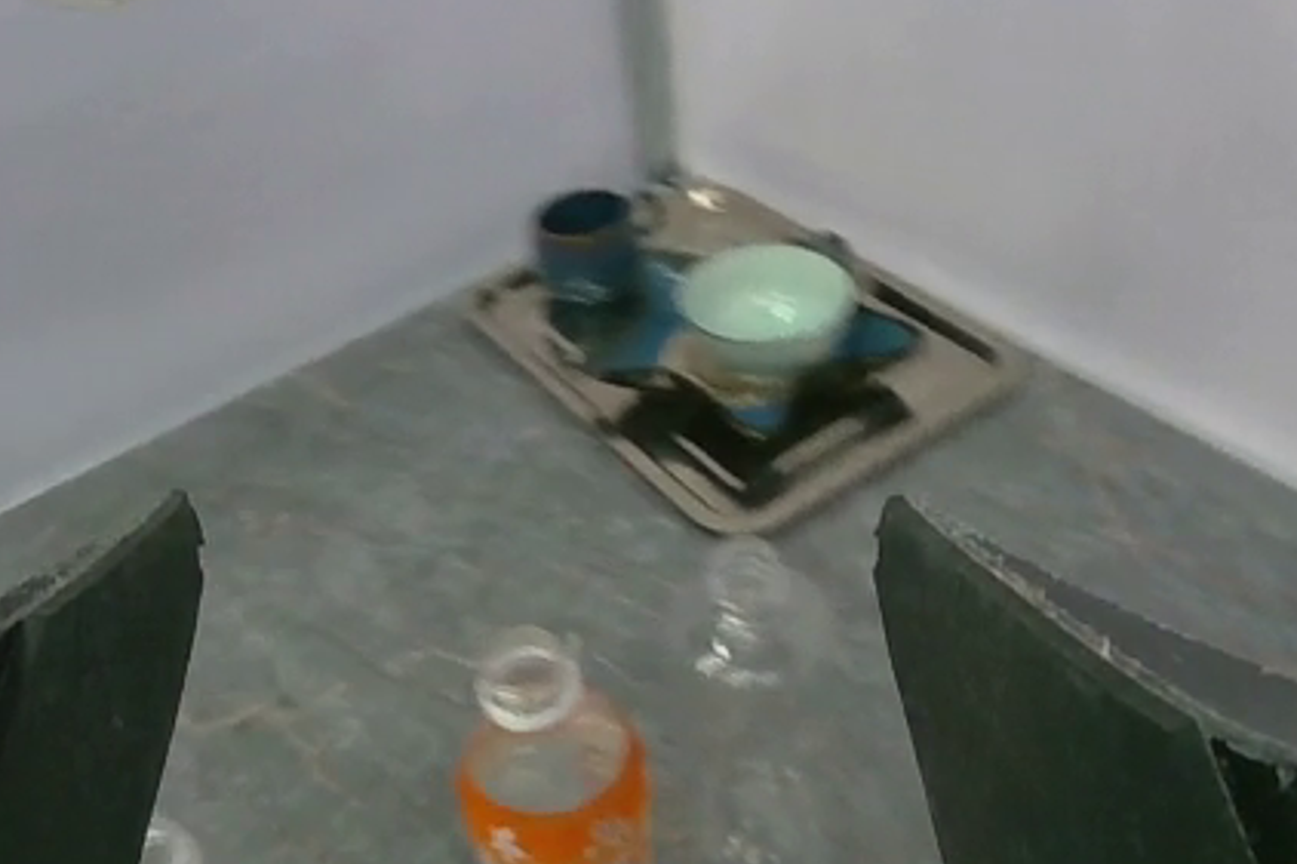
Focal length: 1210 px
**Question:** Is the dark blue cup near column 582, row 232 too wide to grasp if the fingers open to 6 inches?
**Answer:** no

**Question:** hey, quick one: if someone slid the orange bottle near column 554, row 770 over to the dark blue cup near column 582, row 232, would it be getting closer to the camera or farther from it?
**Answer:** farther

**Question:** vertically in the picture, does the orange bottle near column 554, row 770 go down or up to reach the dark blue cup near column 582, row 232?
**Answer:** up

